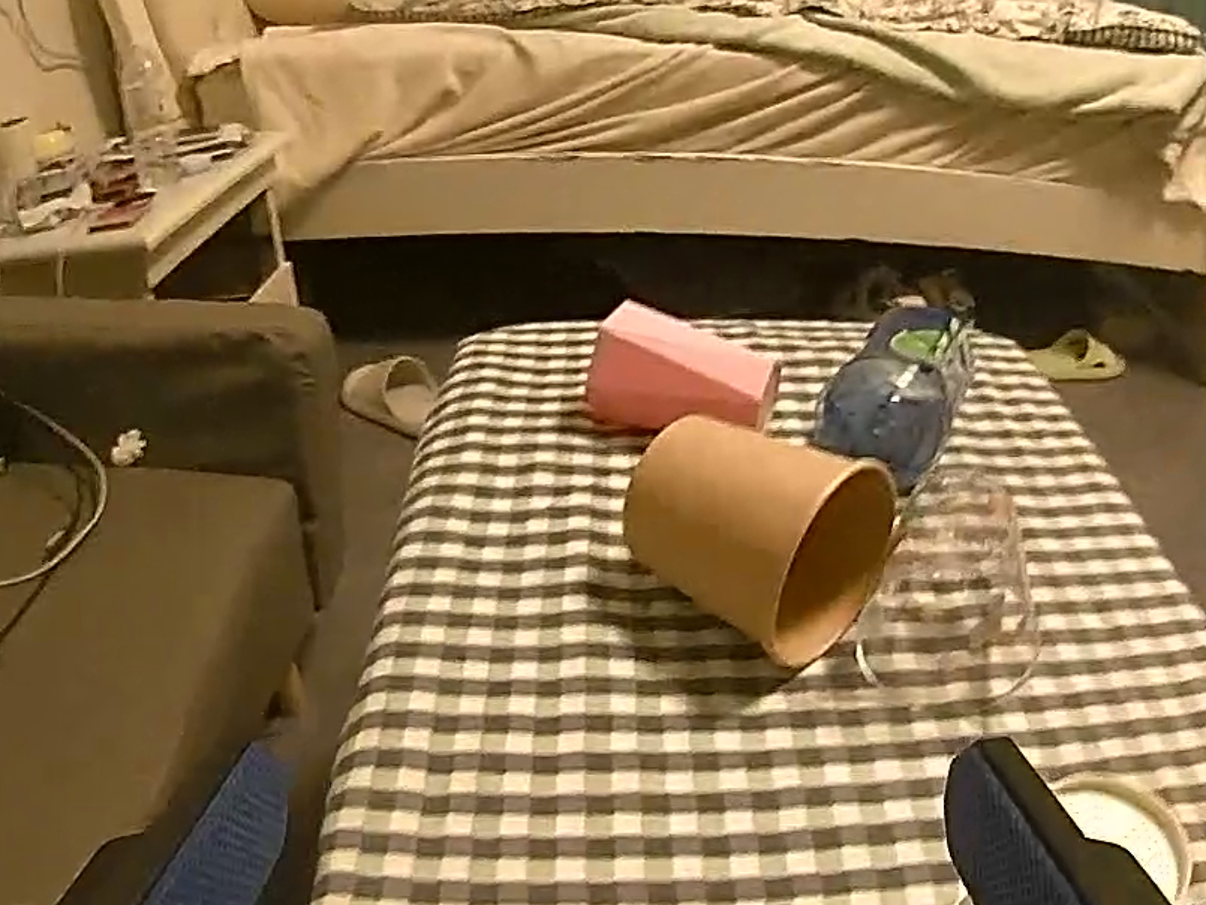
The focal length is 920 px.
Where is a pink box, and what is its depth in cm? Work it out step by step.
Location: (659, 366)
Edges: (594, 354), (768, 412)
Apparent span = sqrt((768 - 594)^2 + (412 - 354)^2) = 183 px
True span: about 10.0 cm
Distance from the camera = focal length * true span / apparent span = 920 * 10.0 / 183 = 50.3 cm
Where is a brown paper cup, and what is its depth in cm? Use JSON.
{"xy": [776, 534], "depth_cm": 34.3}
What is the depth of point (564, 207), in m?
1.489
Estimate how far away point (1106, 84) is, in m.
1.293
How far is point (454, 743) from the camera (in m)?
0.350
